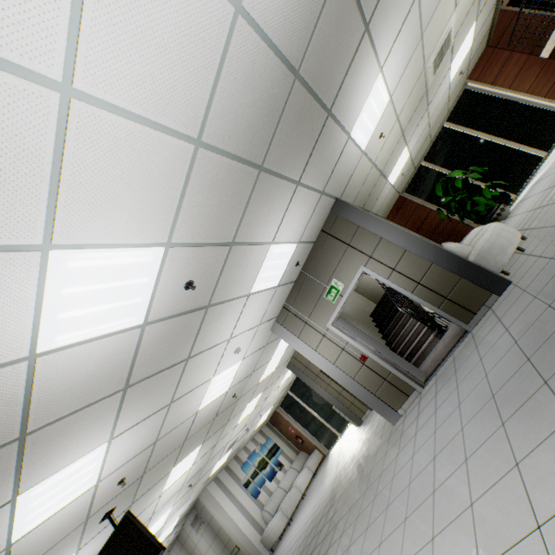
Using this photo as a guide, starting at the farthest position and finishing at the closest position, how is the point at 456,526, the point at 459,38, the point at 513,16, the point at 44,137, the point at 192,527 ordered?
the point at 192,527 > the point at 513,16 > the point at 459,38 > the point at 456,526 > the point at 44,137

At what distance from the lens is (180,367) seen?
169 inches

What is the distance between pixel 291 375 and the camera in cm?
1312

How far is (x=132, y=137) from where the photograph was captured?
1.97m

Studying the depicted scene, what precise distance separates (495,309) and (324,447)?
12.4m

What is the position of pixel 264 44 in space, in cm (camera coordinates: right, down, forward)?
(-11, -203, 242)

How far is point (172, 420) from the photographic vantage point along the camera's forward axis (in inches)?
200

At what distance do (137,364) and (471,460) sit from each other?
3.61 metres

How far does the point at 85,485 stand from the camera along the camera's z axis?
3914mm

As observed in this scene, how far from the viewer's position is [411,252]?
511cm

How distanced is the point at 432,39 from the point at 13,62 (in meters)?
6.69

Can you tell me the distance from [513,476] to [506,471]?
4.2 inches

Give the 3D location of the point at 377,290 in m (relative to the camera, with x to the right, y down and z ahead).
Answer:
(4.15, 0.52, 11.48)

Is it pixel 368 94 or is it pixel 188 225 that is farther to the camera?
pixel 368 94

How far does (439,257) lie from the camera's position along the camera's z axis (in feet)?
16.0

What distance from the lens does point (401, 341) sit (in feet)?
25.7

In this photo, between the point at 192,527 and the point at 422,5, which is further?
the point at 192,527

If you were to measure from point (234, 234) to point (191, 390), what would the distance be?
126 inches

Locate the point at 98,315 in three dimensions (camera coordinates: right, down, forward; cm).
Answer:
(-164, 35, 255)

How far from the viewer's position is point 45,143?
161cm

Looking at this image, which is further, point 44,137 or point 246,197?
point 246,197

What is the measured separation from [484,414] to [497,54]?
37.8 feet

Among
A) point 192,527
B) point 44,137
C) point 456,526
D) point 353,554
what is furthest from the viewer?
point 192,527
